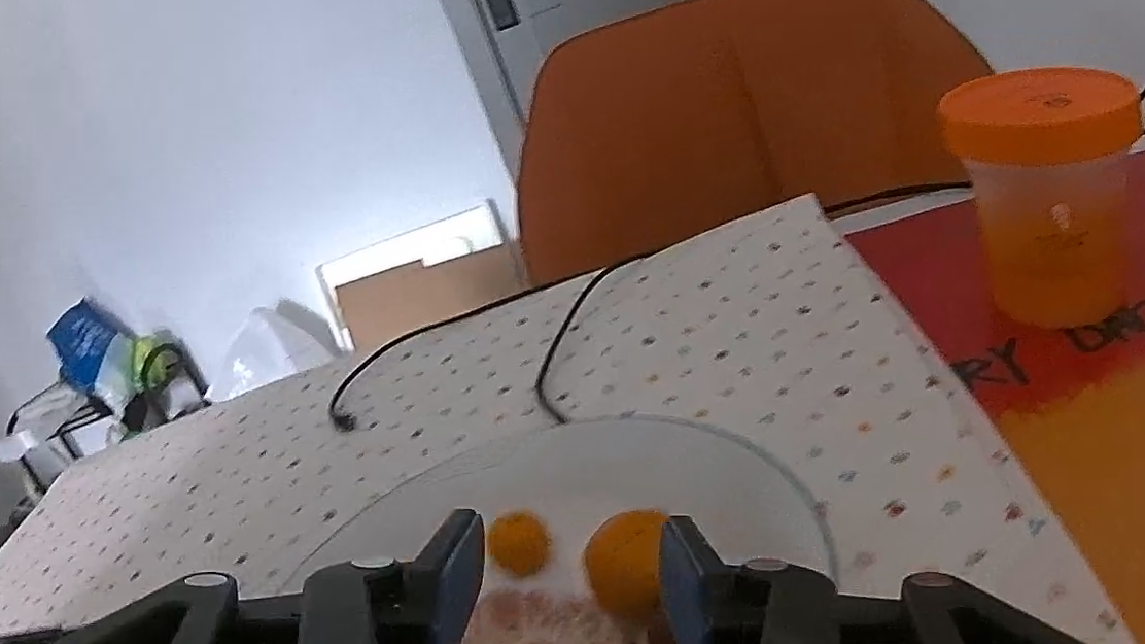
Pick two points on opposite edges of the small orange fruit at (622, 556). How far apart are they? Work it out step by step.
Real span ≈ 3.5 cm
Edges: (616, 615), (628, 512)
Apparent span = sqrt((628 - 616)^2 + (615 - 512)^2) = 104 px
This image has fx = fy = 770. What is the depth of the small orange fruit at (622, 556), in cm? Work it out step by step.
Depth = focal length * real span / apparent span = 770 * 3.5 / 104 = 25.9 cm
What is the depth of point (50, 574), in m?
0.444
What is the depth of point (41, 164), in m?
1.708
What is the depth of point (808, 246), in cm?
47.7
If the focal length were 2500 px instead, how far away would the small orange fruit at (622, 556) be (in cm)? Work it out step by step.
Depth = focal length * real span / apparent span = 2500 * 3.5 / 104 = 84.1 cm
